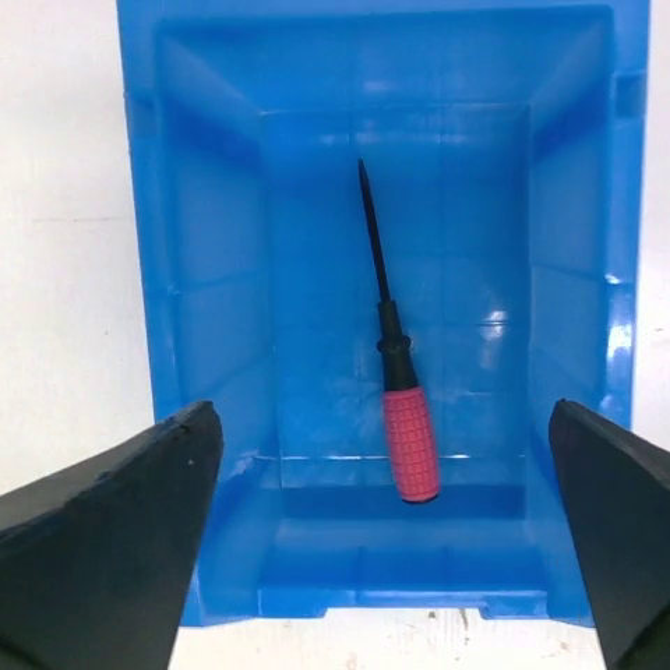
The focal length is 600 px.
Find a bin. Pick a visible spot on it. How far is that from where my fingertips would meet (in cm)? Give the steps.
Where the fingertips would meet: pixel (386, 410), depth ≈ 14.9 cm
Bin: pixel (204, 265), depth ≈ 20.7 cm
Forward = object depth - fingertip depth = 20.7 - 14.9 = 5.8 cm
Right of the fingertips ≈ -6.3 cm
Down from the fingertips ≈ -4.3 cm
Distance = √(forward² + right² + down²) = √(5.8² + (-6.3)² + (-4.3)²) = 9.6 cm
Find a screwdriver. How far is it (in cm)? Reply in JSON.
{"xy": [397, 356], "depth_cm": 27.9}
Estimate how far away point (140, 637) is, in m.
0.101
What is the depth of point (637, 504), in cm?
9.8
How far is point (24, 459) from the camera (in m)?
0.311
